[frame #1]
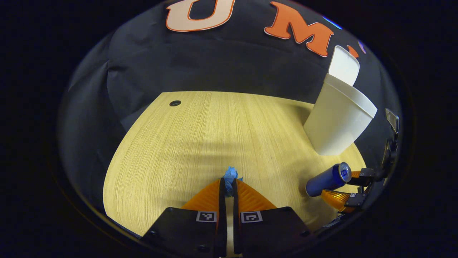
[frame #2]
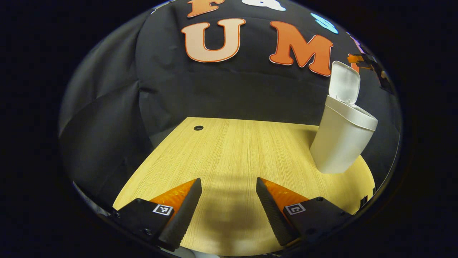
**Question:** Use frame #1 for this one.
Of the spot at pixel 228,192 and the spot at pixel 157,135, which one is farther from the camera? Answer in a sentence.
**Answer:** Between the spot at pixel 157,135 and the spot at pixel 228,192, the one lying at greater depth is the spot at pixel 157,135.

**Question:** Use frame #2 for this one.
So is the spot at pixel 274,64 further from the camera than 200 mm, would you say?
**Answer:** yep

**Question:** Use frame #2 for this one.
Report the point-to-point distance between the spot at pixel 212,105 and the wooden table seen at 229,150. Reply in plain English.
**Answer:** Straight-line distance, the spot at pixel 212,105 to the wooden table seen at 229,150: 317 mm.

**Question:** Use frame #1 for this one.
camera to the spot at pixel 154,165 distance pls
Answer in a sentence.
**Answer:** Looking through the camera, the spot at pixel 154,165 is about 228 mm away.

